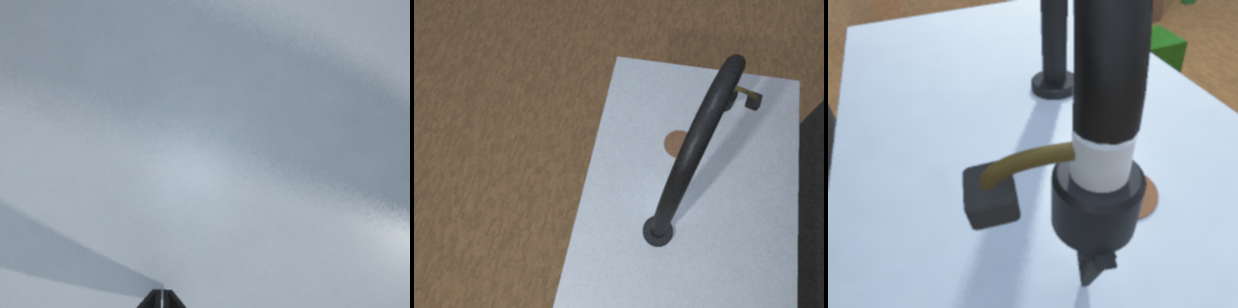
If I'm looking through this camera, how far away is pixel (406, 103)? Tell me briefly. Measured from the camera, pixel (406, 103) is 16.5 cm away.
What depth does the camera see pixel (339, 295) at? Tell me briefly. The image puts pixel (339, 295) at a depth of 17.1 cm.
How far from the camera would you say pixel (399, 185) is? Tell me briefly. The camera sees pixel (399, 185) at a depth of 16.9 cm.
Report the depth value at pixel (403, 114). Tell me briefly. The camera sees pixel (403, 114) at a depth of 16.5 cm.
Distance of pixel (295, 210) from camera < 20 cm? yes
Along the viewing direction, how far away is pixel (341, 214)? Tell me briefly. Measured from the camera, pixel (341, 214) is 16.5 cm away.
